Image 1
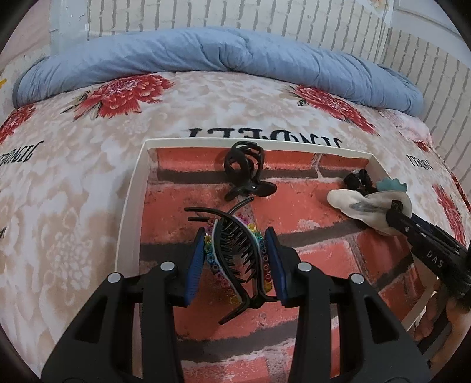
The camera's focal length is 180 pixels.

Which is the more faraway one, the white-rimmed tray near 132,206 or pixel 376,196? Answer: pixel 376,196
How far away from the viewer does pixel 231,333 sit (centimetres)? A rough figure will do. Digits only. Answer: 10
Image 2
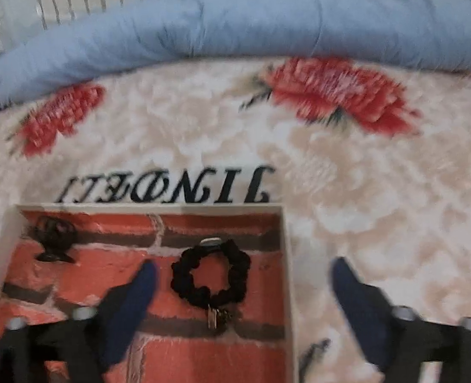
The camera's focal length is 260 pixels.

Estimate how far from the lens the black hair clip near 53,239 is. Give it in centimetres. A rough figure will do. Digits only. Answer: 21
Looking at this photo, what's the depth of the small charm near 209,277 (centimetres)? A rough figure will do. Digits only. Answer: 22
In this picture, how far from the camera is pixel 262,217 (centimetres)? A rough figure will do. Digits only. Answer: 23
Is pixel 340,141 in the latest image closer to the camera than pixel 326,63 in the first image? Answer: yes
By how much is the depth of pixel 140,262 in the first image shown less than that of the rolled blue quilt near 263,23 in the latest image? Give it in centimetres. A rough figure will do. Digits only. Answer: 33
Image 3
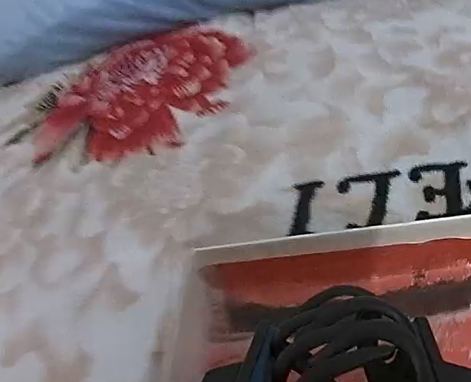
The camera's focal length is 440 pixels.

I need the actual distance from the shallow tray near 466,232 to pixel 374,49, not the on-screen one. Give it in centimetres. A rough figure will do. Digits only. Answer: 25
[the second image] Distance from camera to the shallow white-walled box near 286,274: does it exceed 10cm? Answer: yes
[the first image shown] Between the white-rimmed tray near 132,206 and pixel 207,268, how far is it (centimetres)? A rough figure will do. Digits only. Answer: 8
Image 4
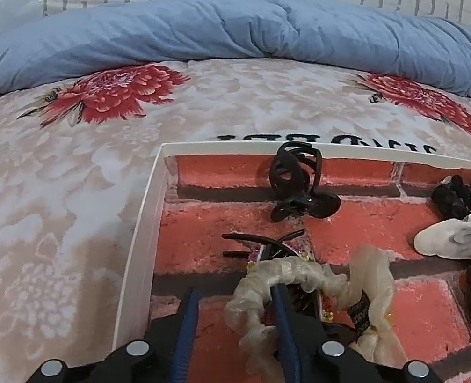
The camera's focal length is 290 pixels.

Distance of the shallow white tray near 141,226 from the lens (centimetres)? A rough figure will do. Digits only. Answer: 15
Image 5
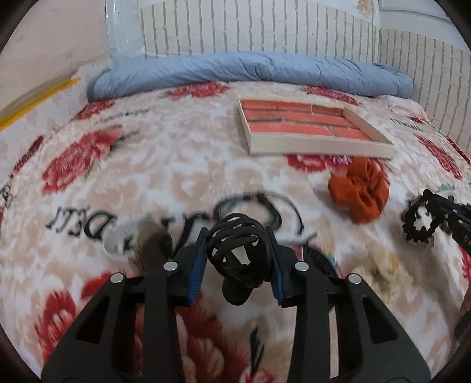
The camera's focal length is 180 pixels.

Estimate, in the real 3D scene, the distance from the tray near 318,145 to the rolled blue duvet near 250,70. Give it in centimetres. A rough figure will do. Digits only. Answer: 65
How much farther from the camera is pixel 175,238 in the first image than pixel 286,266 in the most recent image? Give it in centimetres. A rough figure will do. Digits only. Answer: 6
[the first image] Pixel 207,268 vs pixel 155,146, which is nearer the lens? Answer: pixel 207,268
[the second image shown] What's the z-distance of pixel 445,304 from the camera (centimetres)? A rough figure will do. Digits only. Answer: 16
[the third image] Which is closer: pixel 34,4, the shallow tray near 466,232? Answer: shallow tray near 466,232
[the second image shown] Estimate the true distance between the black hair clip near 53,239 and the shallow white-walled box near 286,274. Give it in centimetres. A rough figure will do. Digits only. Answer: 22
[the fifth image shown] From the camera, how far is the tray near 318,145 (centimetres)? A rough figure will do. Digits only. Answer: 27
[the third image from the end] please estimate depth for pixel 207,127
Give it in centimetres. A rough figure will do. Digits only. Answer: 36
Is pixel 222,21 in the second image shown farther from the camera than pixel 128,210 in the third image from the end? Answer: yes
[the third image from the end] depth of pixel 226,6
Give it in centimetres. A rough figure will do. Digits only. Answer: 52
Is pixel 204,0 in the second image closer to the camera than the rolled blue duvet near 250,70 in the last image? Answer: yes
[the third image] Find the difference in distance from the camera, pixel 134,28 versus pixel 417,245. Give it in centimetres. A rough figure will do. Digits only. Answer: 36
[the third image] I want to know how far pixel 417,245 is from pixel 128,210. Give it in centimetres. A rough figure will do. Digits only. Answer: 19
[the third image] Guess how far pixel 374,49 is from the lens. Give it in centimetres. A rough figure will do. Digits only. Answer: 38
